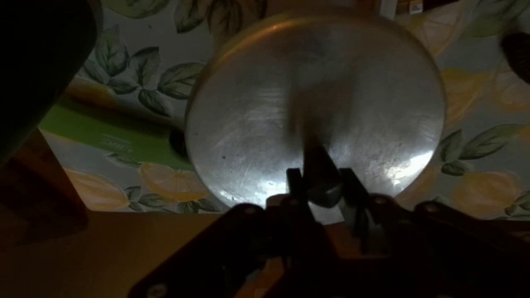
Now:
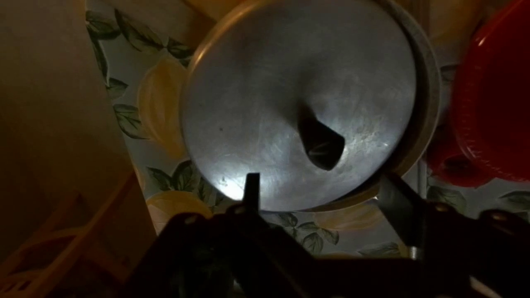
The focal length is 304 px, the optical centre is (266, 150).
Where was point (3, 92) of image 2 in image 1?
out of view
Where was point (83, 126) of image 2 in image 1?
out of view
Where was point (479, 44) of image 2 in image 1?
out of view
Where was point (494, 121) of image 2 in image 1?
out of view
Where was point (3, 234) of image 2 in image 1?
out of view
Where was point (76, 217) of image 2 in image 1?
out of view
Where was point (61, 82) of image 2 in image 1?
out of view
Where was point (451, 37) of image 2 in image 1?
out of view
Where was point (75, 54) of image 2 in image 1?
out of view
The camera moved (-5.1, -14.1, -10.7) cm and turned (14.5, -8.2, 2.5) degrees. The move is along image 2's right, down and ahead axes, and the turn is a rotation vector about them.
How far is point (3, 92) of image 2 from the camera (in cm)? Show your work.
Match in image 1: out of view, so can't triangulate
Estimated depth ≈ 110.5 cm
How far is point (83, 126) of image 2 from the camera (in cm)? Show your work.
Match in image 1: out of view, so can't triangulate
Estimated depth ≈ 113.9 cm
